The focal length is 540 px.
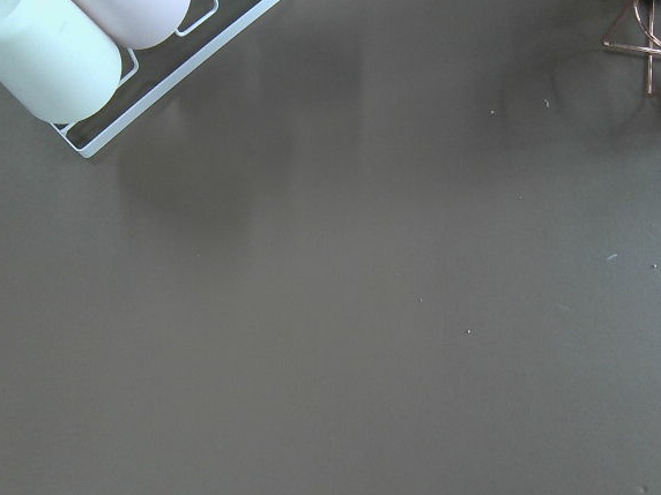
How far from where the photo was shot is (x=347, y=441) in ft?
1.273

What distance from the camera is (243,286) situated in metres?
0.417

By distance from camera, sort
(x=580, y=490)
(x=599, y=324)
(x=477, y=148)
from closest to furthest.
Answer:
(x=580, y=490) < (x=599, y=324) < (x=477, y=148)

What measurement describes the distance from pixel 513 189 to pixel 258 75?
0.233 metres

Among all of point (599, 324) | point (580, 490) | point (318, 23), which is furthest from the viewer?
point (318, 23)

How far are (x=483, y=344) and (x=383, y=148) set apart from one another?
175mm

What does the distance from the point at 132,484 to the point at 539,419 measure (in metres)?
0.298

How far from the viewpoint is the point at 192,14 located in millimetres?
471

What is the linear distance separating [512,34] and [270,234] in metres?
0.270

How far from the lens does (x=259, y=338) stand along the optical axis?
40.7 centimetres

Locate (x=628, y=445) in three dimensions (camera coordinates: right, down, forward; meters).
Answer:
(0.214, 0.143, 0.386)

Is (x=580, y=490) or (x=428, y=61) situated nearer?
(x=580, y=490)

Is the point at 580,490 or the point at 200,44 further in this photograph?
the point at 200,44

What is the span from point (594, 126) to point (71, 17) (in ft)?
1.292

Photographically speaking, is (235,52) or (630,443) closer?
(630,443)

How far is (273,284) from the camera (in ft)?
1.368

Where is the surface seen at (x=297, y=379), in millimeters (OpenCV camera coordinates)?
(-25, 98, 399)

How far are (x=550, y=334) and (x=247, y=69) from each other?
326 mm

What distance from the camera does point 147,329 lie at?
1.342 ft

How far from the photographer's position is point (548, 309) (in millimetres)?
410

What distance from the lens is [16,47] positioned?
305mm

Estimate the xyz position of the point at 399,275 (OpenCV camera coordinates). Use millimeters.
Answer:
(53, 22, 418)

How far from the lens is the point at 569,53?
462 millimetres
